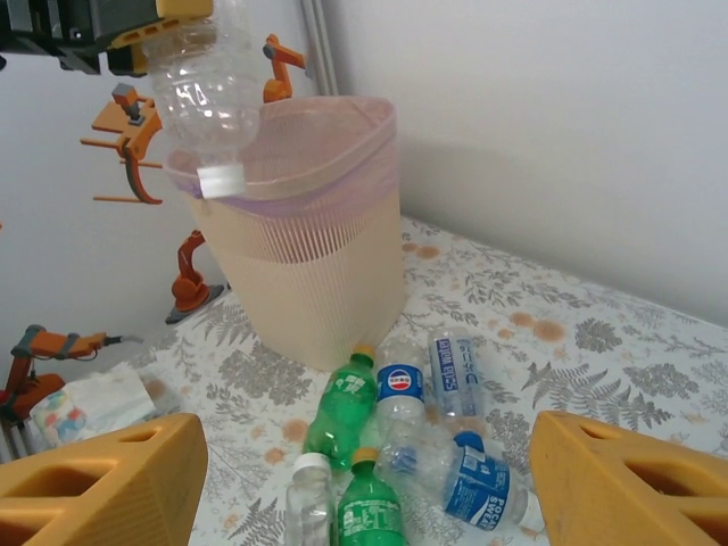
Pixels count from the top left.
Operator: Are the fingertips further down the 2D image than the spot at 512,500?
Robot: No.
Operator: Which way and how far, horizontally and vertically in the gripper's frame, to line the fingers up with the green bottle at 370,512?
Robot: It's 4 millimetres right and 300 millimetres down in the gripper's frame.
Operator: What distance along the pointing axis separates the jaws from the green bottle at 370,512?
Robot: Estimated 195 millimetres.
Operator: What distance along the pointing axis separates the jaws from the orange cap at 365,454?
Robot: Estimated 265 millimetres.
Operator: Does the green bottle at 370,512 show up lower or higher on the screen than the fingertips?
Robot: In the shot, the green bottle at 370,512 appears lower than the fingertips.
